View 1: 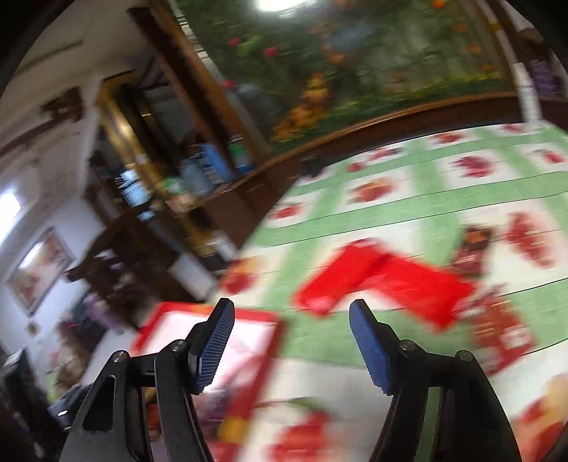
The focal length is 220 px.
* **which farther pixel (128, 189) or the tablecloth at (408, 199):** Pixel (128, 189).
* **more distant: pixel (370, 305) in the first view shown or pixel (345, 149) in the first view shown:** Pixel (345, 149) in the first view shown.
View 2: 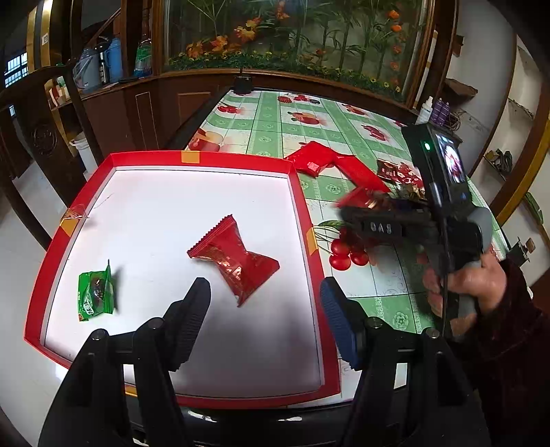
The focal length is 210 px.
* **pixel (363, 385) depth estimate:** 4cm.
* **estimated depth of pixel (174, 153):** 25cm.
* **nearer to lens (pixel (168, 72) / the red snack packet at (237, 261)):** The red snack packet at (237, 261).
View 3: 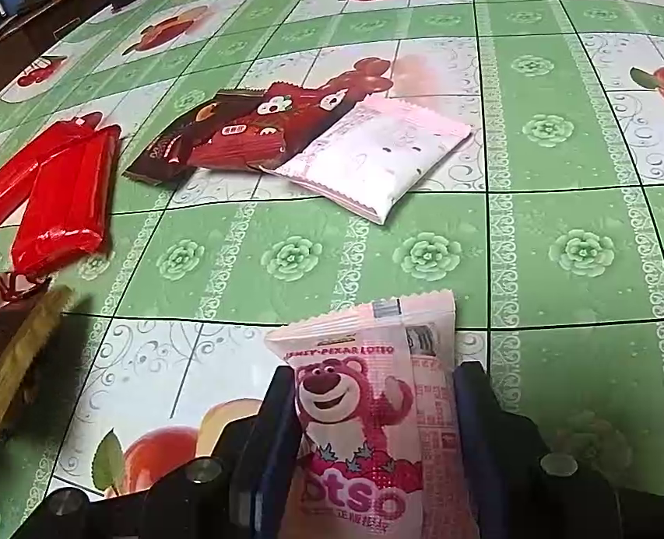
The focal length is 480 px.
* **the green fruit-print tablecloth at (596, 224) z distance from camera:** 15cm.
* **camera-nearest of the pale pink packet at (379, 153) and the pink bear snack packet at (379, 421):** The pink bear snack packet.
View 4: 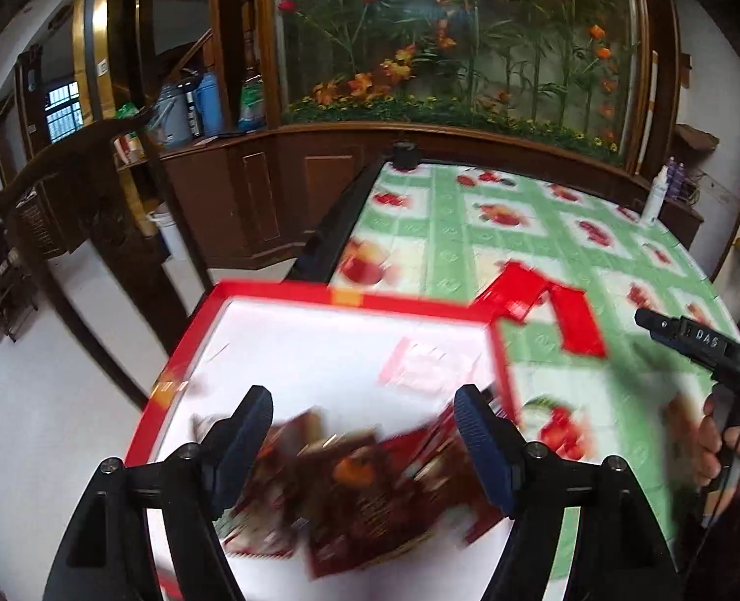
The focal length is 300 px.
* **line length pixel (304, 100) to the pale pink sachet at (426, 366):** 140cm.
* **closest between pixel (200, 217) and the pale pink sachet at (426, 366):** The pale pink sachet at (426, 366).
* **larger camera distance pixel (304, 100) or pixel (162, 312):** Pixel (304, 100).
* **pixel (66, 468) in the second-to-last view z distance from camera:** 14cm.
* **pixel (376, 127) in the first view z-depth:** 98cm.
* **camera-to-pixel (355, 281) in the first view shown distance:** 21cm.
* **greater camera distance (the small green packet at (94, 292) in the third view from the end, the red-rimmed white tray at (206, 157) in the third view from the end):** The red-rimmed white tray.
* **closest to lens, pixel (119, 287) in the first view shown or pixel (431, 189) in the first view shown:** Pixel (431, 189) in the first view shown.
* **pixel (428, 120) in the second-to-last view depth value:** 19cm.
